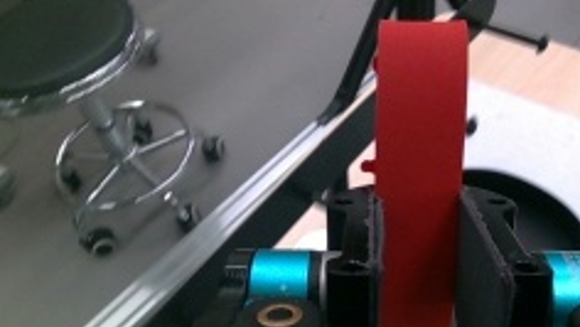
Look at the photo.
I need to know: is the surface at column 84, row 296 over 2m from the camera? No.
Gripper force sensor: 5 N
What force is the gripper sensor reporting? The gripper force sensor reports 5 N.
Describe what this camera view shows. A smooth red object stands upright between two black gripper jaws, with bright blue cylindrical parts on either side. Behind it, a metal-edged surface runs diagonally across the view. On the left, a dark round stool with a chrome base and caster wheels stands on a grey floor.
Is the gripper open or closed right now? The gripper's jaws are partly open, with a red object between them.
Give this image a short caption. Red object between black robot gripper jaws
